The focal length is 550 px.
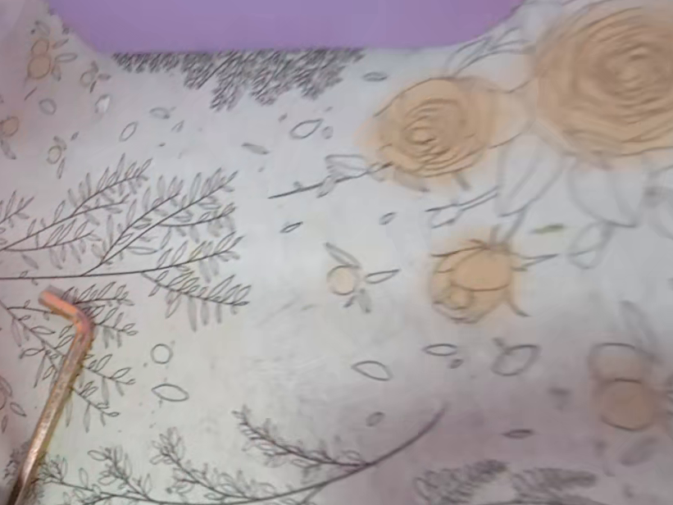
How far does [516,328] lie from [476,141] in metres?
0.046

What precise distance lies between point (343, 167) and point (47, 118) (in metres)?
0.110

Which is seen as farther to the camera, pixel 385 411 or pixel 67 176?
pixel 67 176

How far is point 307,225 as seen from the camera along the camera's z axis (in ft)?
0.526

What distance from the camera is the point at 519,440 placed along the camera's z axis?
13.9 cm

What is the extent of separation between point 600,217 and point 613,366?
1.25 inches

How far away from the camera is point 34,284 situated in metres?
0.168

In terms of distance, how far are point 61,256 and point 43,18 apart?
94 millimetres

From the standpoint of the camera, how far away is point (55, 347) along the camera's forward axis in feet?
0.525

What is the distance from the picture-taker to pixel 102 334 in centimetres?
15.9

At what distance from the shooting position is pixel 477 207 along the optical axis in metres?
0.156

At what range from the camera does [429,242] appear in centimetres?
15.5

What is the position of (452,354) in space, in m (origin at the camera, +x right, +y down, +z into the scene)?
(0.025, 0.024, 0.146)

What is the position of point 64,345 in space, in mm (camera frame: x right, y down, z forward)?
(-86, 28, 160)

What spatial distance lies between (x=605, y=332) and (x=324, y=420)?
0.208ft

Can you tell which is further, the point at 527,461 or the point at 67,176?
the point at 67,176

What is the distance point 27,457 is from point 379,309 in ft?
0.375

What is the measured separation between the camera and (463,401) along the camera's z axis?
14.3 cm

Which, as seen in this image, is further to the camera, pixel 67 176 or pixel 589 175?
pixel 67 176

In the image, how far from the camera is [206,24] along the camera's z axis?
0.162 metres

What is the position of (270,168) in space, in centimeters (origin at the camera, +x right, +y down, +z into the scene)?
(-2.0, -2.3, 16.7)
